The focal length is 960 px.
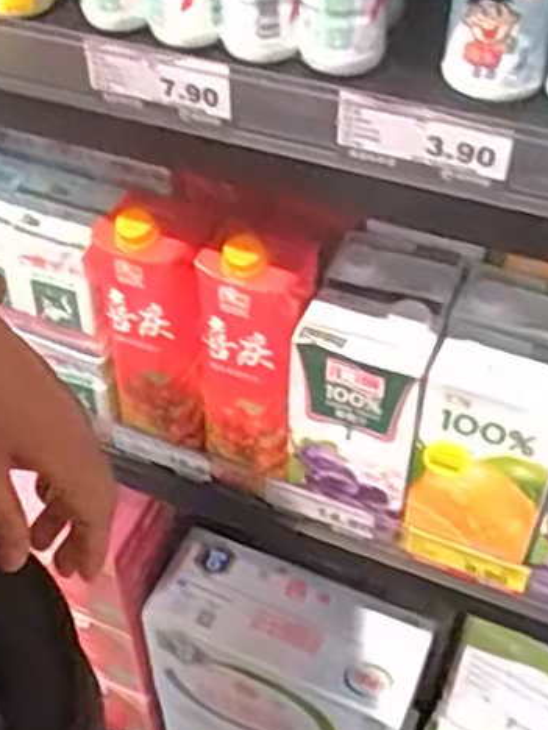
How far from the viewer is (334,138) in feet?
1.68

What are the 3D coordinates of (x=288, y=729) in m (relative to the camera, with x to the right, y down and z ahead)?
(0.013, 0.366, 0.964)

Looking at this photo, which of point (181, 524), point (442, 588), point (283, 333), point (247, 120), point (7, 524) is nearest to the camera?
point (7, 524)

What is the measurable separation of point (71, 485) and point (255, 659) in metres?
0.49

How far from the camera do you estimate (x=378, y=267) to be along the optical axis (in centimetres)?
68.1

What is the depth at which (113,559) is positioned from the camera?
35.70 inches

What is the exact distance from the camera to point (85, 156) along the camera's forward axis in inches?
31.51

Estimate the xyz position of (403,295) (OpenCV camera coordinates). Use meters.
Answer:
(0.089, -0.048, 0.667)

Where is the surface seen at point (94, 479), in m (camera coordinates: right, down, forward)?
(-0.089, 0.057, 0.470)

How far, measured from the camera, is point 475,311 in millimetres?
648

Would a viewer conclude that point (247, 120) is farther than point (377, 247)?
No

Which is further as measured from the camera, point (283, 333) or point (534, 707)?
point (534, 707)

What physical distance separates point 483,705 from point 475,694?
1.5cm

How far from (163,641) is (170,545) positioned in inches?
3.82

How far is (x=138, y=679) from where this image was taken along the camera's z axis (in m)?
1.04

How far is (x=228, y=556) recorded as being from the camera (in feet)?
3.17

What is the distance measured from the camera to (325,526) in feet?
2.49

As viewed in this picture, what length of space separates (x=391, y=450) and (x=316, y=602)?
302 mm

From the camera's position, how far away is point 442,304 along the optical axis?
2.162 ft

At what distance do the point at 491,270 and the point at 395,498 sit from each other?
17.8 cm

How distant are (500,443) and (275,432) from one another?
170mm

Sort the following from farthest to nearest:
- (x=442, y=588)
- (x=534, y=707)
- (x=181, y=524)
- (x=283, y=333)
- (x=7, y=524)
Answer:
1. (x=181, y=524)
2. (x=534, y=707)
3. (x=442, y=588)
4. (x=283, y=333)
5. (x=7, y=524)

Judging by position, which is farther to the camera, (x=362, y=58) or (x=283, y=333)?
(x=283, y=333)
